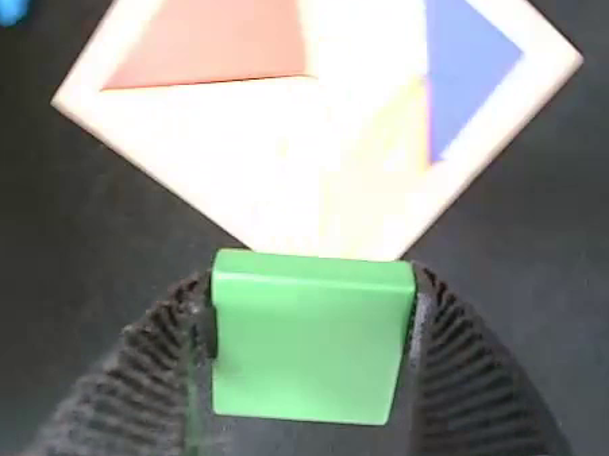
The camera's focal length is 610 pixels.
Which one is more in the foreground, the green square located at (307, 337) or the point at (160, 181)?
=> The green square located at (307, 337).
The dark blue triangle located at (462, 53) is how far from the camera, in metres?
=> ~0.199 metres.
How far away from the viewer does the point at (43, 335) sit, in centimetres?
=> ~24.3 centimetres.
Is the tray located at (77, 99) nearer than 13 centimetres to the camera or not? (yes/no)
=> No.
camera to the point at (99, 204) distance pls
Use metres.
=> ~0.224 metres.
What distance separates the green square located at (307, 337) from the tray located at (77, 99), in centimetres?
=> ~13.1 centimetres.
